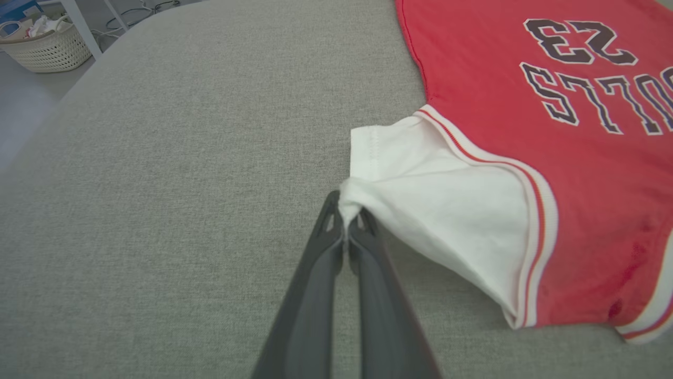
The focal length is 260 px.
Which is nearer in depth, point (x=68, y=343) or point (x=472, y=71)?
point (x=68, y=343)
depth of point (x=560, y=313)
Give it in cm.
12.7 cm
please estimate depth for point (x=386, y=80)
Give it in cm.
21.9 cm
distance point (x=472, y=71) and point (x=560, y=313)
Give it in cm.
18.8 cm
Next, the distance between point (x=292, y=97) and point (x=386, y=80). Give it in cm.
8.1 cm
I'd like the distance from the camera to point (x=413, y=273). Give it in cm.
14.6 cm
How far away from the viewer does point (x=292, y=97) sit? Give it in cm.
21.5 cm
